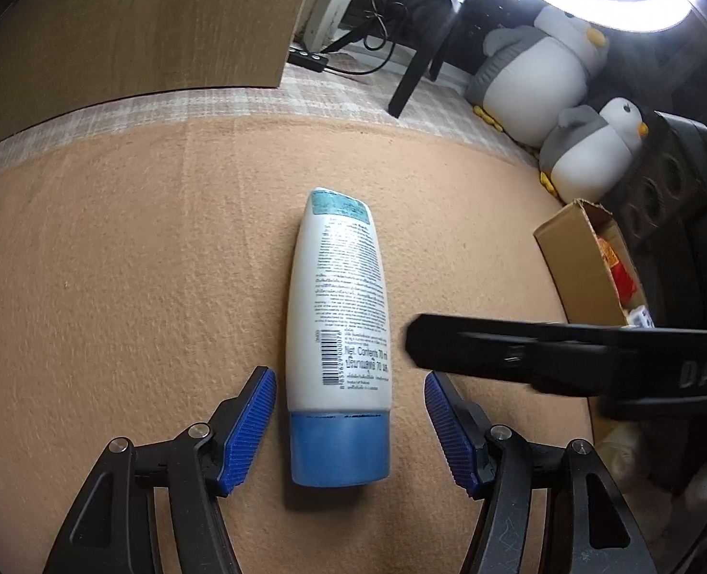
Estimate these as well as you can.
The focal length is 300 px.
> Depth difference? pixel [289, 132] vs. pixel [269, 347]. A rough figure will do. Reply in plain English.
Pixel [289, 132] sits 0.06 m further back.
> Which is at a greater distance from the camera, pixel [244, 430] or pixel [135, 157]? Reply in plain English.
Pixel [135, 157] is further away.
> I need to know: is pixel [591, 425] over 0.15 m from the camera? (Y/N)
Y.
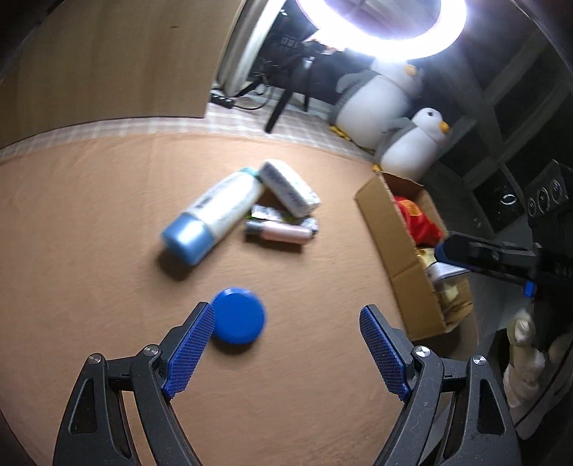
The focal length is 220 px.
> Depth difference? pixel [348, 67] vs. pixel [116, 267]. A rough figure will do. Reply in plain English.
Pixel [348, 67] sits 0.23 m further back.
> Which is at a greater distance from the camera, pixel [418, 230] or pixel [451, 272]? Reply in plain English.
Pixel [418, 230] is further away.
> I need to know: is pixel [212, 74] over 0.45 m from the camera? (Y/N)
N.
